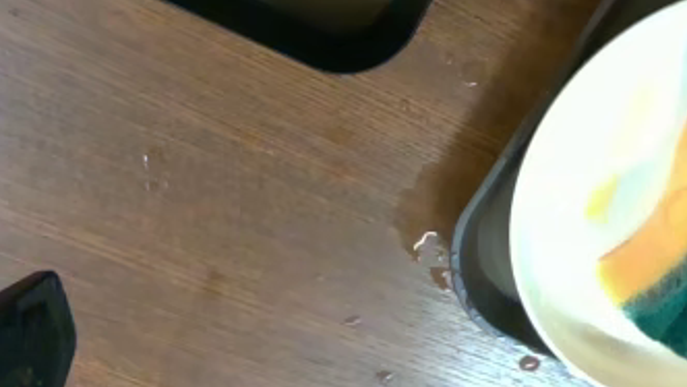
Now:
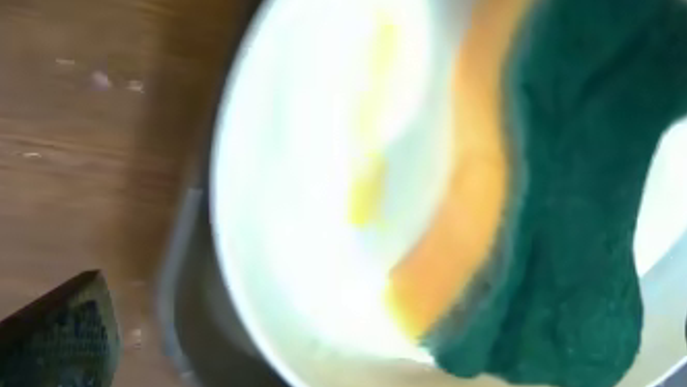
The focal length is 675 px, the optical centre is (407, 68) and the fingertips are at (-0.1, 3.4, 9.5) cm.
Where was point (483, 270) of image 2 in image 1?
[678, 268]
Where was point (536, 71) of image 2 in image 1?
out of view
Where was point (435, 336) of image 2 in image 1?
[634, 305]
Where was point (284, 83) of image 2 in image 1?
[580, 110]
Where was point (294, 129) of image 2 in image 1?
[573, 141]
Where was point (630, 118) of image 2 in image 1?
out of view
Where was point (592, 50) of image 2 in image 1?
out of view
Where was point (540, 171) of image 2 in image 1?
out of view
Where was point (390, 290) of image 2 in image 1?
[600, 269]
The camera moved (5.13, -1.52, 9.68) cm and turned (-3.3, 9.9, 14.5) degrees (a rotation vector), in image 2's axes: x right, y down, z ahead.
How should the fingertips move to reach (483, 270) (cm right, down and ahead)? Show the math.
Same point in image 1: (678, 268)
Lens distortion: small
With the camera's turn undone = (678, 268) rotated by (3.3, -9.9, -14.5) degrees = (582, 162)
Parallax in y = 162 - 270 = -108 px
Pixels from centre = 162 - 68 = 94 px
Depth = (focal length * move down - pixels from centre * move ahead) / parallax = (675 * (-1.52) - 94 * 9.68) / (-108) = (-1026 - 909.92) / (-108) = -1935.92 / (-108) = 17.9 cm
Right of the camera = (x - centre x) * depth / focal length = (483 - 407) * 17.9 / 675 = 2.0 cm
Down from the camera = (y - centre y) * depth / focal length = (270 - 68) * 17.9 / 675 = 5.4 cm
From the fingertips = (right, down, depth) - fingertips = (2.0, 5.4, 17.9) - (-0.1, 3.4, 9.5) = (2.1, 2.0, 8.4) cm
Between the fingers? no
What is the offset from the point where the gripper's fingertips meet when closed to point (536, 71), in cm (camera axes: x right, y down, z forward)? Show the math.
Same point in image 1: out of view, so can't triangulate
Depth by eye: about 16.7 cm
Right of the camera = (x - centre x) * depth / focal length = (536 - 407) * 16.7 / 675 = 3.2 cm
Down from the camera = (y - centre y) * depth / focal length = (71 - 68) * 16.7 / 675 = 0.1 cm
From the fingertips = (right, down, depth) - fingertips = (3.2, 0.1, 16.7) - (-0.1, 3.4, 9.5) = (3.3, -3.3, 7.2) cm
Between the fingers? no
